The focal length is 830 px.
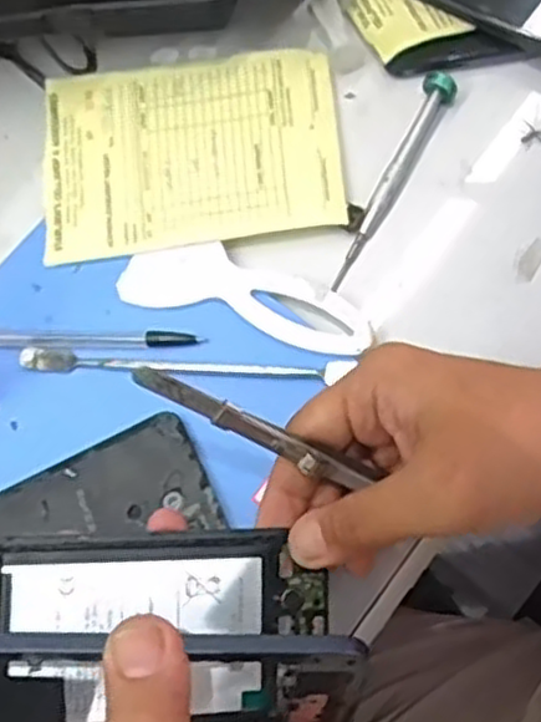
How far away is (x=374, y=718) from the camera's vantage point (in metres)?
0.520

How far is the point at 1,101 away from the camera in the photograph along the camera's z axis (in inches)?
19.22

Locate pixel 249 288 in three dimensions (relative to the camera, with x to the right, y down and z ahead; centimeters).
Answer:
(-0.7, -3.4, 41.2)

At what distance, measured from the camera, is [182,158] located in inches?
17.45

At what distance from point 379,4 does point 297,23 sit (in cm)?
4.5

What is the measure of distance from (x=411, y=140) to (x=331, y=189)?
0.163 ft

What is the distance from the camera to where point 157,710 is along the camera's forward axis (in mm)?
227

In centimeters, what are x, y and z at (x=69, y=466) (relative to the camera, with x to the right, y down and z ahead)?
(-8.7, 4.9, 39.9)

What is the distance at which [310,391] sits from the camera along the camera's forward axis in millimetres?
386

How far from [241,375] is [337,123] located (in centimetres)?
14.4

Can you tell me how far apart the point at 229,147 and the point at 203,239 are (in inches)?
2.06

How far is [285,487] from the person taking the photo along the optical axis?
33.0 centimetres

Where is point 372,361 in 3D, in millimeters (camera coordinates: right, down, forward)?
(40, 1, 307)

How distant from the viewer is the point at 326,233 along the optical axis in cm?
41.4

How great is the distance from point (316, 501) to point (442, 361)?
0.079 meters

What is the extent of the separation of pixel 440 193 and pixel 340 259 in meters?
0.064

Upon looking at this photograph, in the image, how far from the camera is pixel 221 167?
43.6cm

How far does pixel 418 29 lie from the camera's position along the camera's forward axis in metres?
0.434
